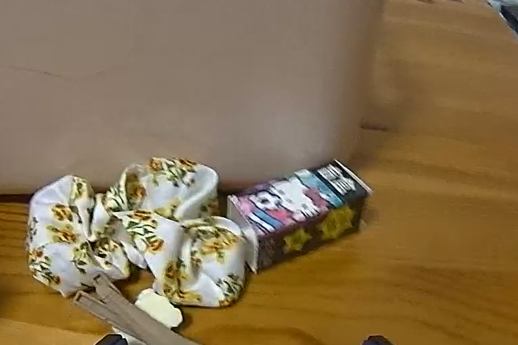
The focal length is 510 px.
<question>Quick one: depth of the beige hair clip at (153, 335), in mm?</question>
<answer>160</answer>
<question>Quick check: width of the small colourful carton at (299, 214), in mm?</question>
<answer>30</answer>
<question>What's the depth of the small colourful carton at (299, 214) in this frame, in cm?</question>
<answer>18.2</answer>
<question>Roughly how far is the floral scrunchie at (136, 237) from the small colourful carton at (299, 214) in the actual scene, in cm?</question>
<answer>5.9</answer>
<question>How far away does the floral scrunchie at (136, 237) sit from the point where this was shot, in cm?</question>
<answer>17.4</answer>
